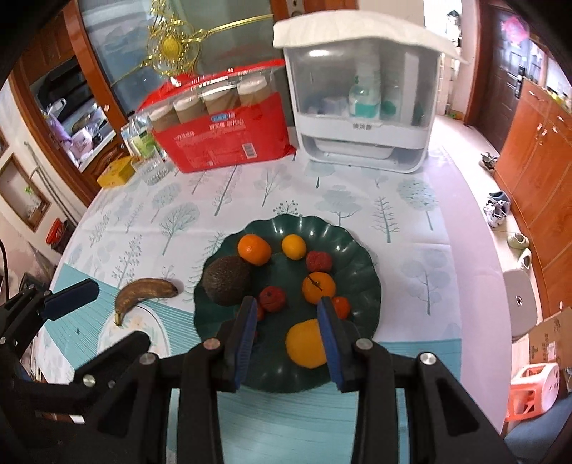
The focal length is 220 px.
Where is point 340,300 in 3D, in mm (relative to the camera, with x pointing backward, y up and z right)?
(-240, -63, 62)

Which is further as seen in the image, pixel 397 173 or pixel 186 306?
pixel 397 173

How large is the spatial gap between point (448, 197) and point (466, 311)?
22.1 cm

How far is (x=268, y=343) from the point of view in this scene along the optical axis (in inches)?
9.69

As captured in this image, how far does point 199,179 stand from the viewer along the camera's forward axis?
0.461 metres

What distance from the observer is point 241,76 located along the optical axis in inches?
11.60

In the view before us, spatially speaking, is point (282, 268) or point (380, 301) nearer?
point (380, 301)

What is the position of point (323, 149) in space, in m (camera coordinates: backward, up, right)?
(-0.404, 0.192, 0.074)

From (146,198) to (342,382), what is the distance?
1.910 feet

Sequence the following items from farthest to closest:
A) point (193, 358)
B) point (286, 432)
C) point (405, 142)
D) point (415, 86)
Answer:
point (405, 142) → point (415, 86) → point (286, 432) → point (193, 358)

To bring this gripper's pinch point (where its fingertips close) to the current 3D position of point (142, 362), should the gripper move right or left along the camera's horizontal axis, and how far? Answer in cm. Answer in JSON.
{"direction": "left", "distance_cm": 5.5}

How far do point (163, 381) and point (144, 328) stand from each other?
0.990 ft

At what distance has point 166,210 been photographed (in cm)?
42.5

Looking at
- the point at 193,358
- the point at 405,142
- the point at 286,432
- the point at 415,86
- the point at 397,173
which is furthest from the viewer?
the point at 397,173

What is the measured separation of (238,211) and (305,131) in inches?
7.40

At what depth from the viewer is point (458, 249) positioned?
0.883 ft

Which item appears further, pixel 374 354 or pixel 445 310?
pixel 445 310

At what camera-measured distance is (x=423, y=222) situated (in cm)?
30.6

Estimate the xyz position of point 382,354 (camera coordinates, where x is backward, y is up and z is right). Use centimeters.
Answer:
(-6.9, -4.1, 3.6)

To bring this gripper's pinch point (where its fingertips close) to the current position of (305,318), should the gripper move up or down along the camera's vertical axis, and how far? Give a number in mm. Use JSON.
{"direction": "down", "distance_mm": 52}

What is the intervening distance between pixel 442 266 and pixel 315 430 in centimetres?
28.0

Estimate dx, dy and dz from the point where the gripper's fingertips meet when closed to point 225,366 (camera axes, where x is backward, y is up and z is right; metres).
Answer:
(0.060, -0.008, -0.024)

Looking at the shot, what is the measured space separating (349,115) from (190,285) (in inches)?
14.91

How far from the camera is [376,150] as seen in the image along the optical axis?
35.8cm

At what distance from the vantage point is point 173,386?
0.207ft

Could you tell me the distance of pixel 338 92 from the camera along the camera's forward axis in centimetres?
29.0

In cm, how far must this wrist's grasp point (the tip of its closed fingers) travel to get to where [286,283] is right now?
15.5
